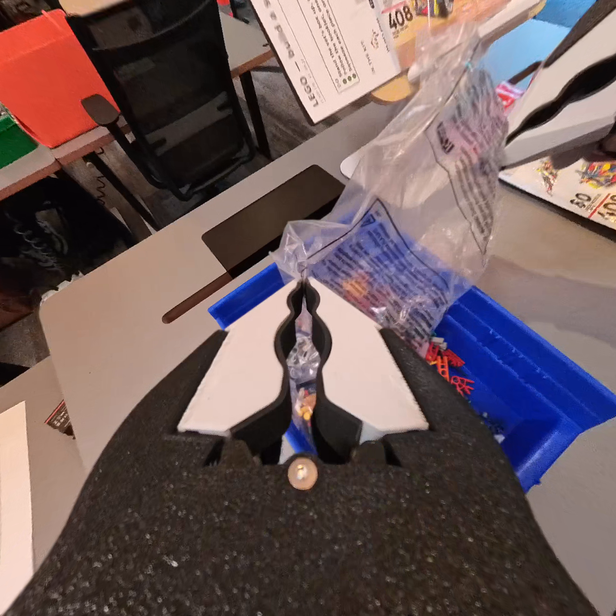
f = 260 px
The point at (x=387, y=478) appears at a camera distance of 5.0 centimetres.
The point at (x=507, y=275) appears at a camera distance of 35.1 centimetres.
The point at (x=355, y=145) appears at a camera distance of 49.8 centimetres.
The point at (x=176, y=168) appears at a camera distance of 117.7 centimetres.
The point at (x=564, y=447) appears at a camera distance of 22.2 centimetres.
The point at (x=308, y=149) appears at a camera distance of 50.9 centimetres.
